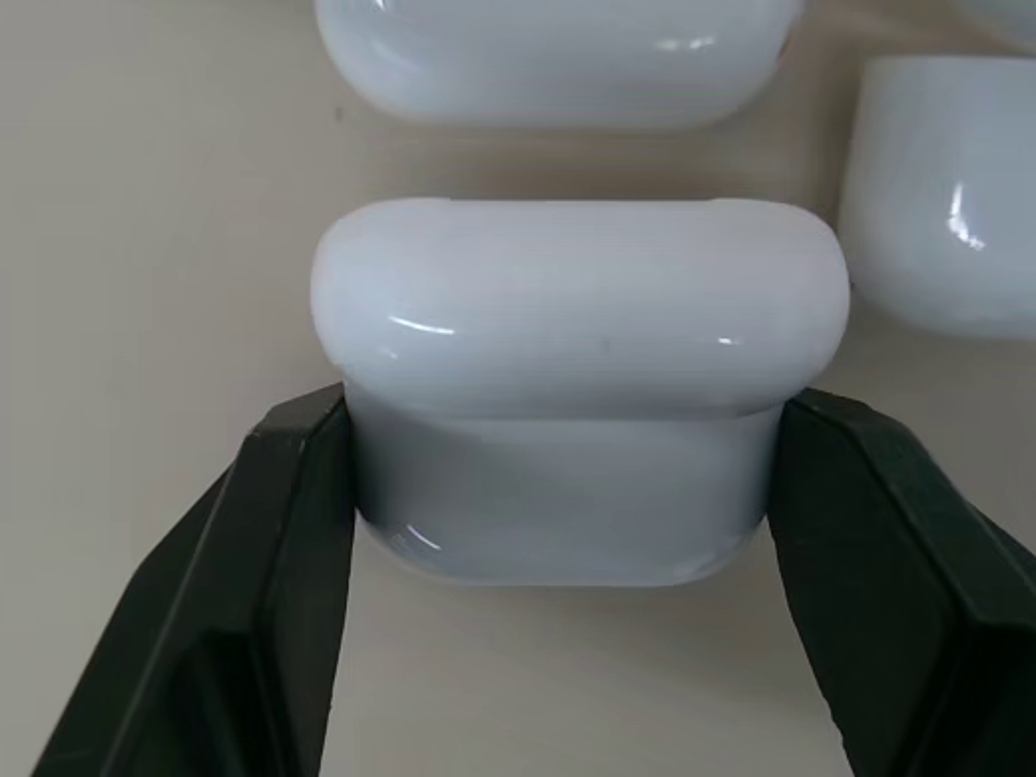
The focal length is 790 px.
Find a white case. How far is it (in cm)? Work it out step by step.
Pixel: (578, 361)
Opposite edges: (345, 393), (795, 393)
Apparent size = 795 - 345 = 450 px
True size: about 4.6 cm
Depth = focal length * true size / apparent size = 790 * 4.6 / 450 = 8.1 cm
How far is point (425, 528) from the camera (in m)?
0.088
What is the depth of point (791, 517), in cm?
8.6
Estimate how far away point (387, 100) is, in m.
0.072
